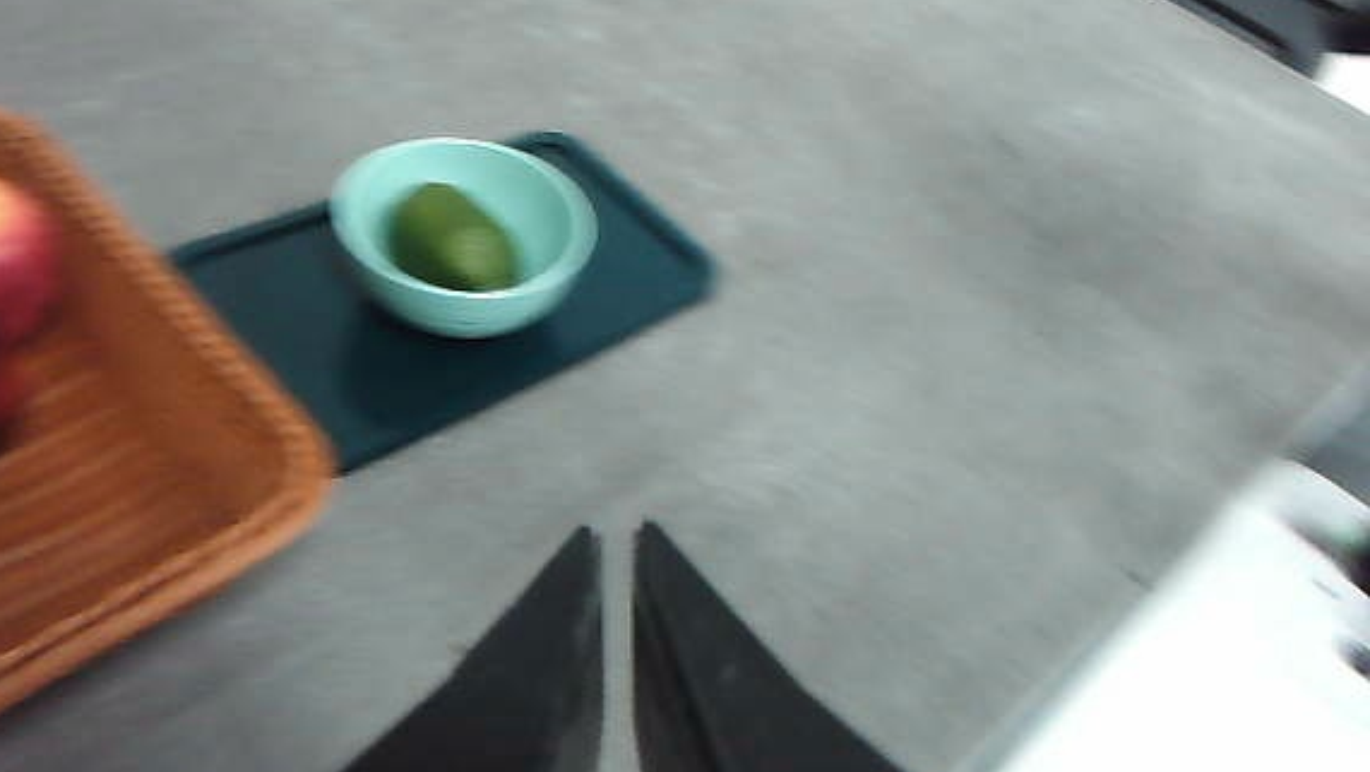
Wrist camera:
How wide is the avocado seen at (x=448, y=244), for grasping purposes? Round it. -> 6 cm.
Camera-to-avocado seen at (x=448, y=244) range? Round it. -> 54 cm.
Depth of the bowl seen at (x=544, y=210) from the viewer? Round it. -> 58 cm.
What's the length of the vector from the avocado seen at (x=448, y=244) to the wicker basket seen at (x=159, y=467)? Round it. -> 16 cm.
